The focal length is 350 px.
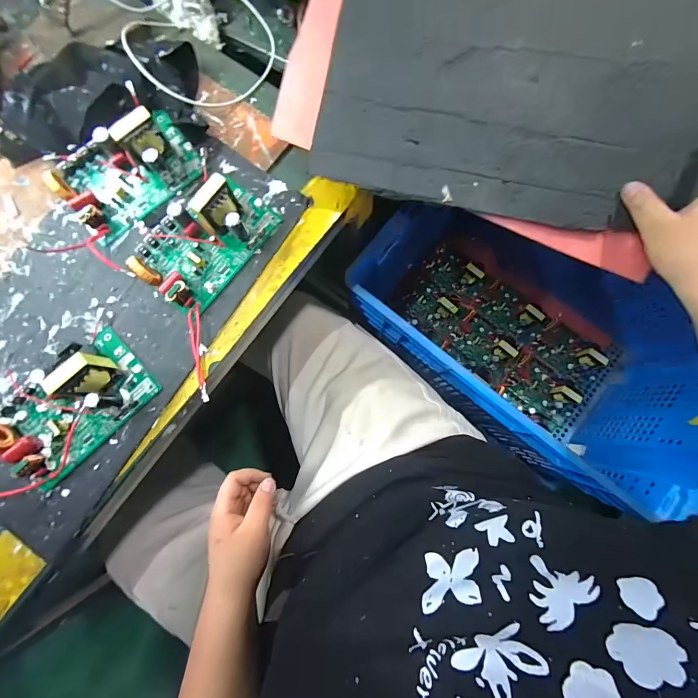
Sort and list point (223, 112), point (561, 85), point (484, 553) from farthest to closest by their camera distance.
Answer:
point (223, 112)
point (561, 85)
point (484, 553)

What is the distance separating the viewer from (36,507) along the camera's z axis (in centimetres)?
35.1

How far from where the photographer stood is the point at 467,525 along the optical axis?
0.24 metres

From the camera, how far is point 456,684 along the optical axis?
169 millimetres

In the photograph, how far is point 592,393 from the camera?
77.9 cm

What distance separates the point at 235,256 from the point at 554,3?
1.298 ft

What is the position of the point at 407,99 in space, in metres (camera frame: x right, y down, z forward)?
(0.059, -0.249, 0.347)

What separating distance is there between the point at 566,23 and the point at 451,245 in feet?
1.64

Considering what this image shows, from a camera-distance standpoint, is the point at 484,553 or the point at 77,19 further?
the point at 77,19

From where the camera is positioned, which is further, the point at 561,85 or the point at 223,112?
the point at 223,112

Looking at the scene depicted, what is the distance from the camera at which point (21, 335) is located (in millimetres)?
376

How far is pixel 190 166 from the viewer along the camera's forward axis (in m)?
0.40

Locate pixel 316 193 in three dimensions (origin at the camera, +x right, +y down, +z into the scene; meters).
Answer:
(-0.037, -0.179, 0.401)

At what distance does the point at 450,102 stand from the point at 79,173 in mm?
412

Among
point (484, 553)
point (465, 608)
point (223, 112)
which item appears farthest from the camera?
point (223, 112)

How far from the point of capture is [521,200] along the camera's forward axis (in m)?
0.36

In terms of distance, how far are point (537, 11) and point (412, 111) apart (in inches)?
5.68

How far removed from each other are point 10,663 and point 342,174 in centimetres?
167.5

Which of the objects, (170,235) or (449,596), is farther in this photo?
(170,235)

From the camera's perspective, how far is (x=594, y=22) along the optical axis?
32.7 centimetres

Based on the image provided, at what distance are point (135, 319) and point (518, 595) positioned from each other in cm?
40.9

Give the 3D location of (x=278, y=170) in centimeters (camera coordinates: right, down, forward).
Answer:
(-8.3, -21.0, 40.8)

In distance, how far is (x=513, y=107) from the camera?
1.121 feet
